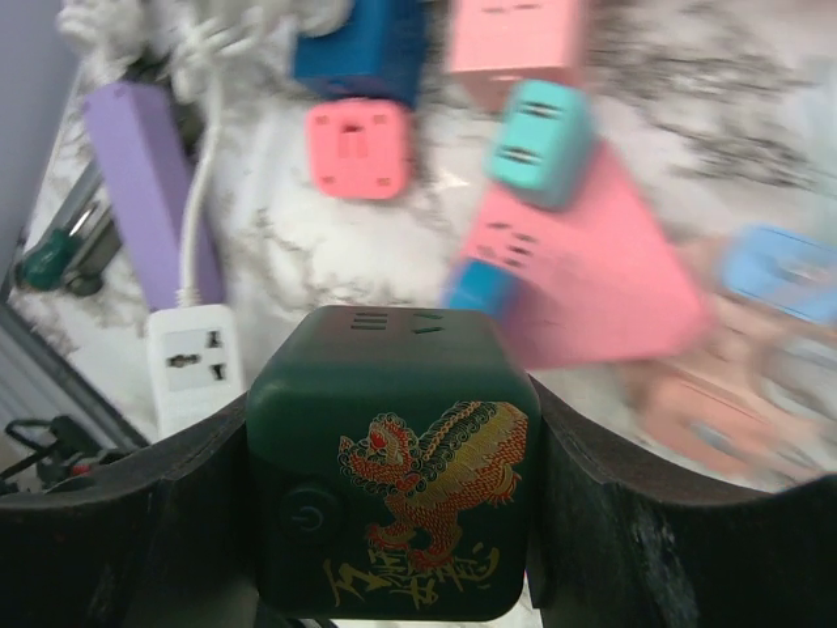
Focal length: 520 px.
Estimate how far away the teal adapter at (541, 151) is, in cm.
19.1
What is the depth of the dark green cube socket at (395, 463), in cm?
9.8
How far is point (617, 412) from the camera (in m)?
0.278
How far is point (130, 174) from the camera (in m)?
0.347
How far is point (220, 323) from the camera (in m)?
0.303
